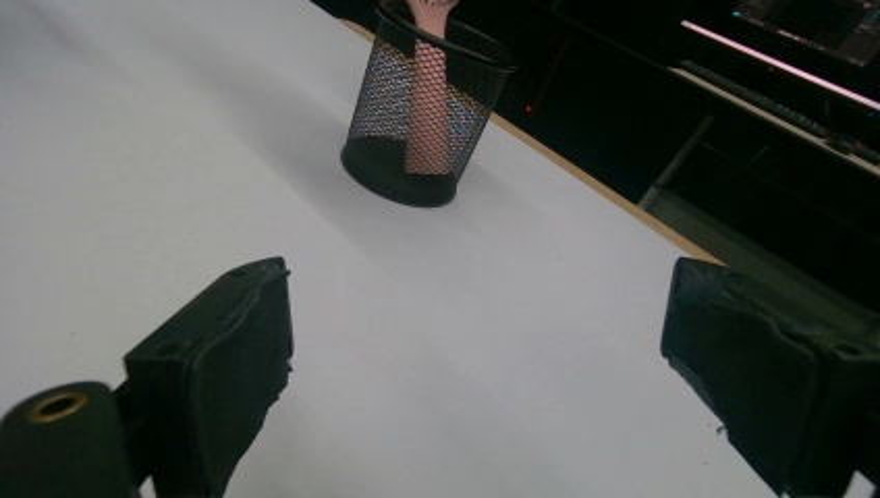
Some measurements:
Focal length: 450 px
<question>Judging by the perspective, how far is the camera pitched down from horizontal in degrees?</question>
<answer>~33 deg</answer>
